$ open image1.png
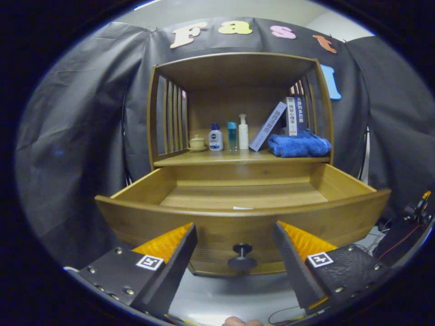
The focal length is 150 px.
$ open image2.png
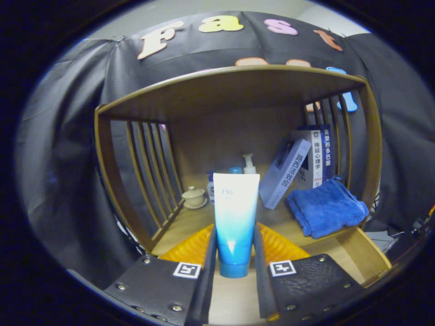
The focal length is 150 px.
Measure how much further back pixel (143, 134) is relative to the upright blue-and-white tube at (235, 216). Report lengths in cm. 24.9 cm.
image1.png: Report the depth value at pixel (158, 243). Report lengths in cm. 9.6 cm.
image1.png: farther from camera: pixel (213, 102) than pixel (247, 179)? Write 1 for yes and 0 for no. 1
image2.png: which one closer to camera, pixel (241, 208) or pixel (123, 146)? Pixel (241, 208).
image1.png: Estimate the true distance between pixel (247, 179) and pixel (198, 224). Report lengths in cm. 36.2 cm.
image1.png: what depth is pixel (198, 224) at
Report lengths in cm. 14.2 cm.
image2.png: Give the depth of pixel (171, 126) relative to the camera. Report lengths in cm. 53.7 cm.
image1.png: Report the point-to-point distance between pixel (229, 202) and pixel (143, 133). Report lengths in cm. 61.4 cm.
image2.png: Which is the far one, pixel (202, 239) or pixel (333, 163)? Pixel (333, 163).
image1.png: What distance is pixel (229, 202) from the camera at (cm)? 39.0 cm.
